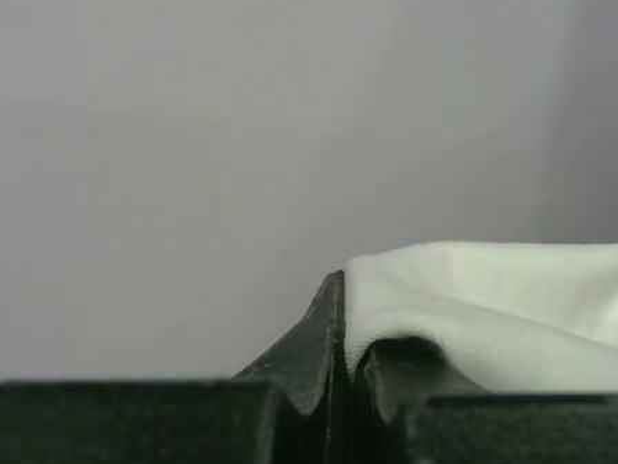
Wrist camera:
what is distance of the spot at (65, 359) to the camera
Measure in millimetres. 416
what is distance of the spot at (301, 104) to the camera
Measure in millimetres. 436
what is distance of the spot at (281, 189) to the camera
Measure in millimetres. 447
what is distance of the spot at (14, 195) to the camera
Measure in millimetres. 376
what is distance of the spot at (265, 46) to the camera
Measure in millimetres. 414
what is distance of the spot at (99, 33) to the camera
Measure in millimetres. 370
What's the depth to the spot at (428, 197)? Measure in millimetres. 506
How far apart, point to point, are the spot at (65, 359) and the spot at (301, 104)? Measure in millimetres. 261
